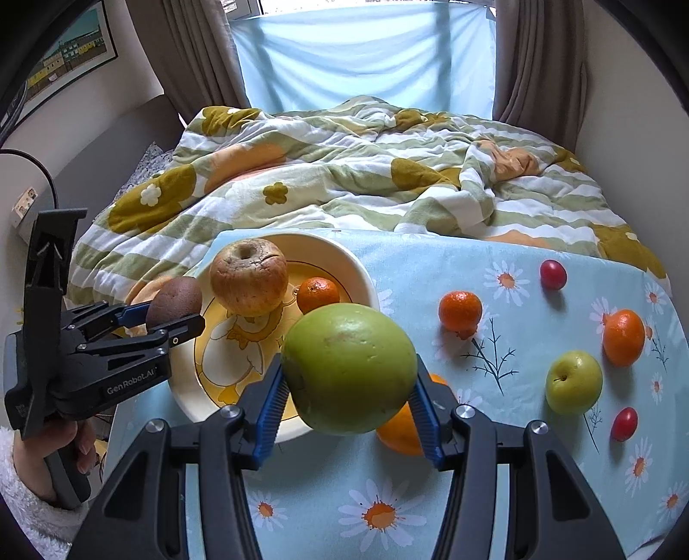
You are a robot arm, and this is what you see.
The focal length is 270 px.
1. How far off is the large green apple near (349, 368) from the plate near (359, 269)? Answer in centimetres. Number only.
14.8
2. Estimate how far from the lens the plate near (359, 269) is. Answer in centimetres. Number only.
22.1
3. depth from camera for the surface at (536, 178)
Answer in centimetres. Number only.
59.8
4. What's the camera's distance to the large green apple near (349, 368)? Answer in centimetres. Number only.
8.0
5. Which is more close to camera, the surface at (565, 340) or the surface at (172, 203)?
surface at (565, 340)
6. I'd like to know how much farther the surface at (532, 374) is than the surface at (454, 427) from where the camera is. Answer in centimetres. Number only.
11.3
